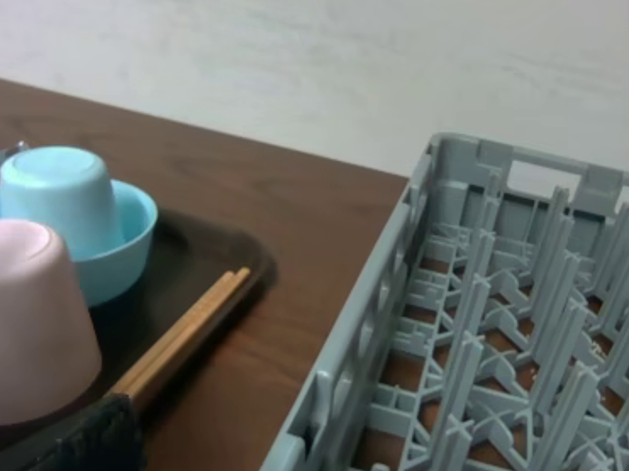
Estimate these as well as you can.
<question>Is the spot at (133,155) less than 30 cm from the camera? (Y/N)</question>
<answer>N</answer>
<question>How far back from the lens is the spot at (146,307) (centimeters)?</question>
<answer>about 38.4 cm</answer>
<question>Need depth of the spot at (236,202) from the camera. (in centimeters)</question>
<answer>about 53.3 cm</answer>
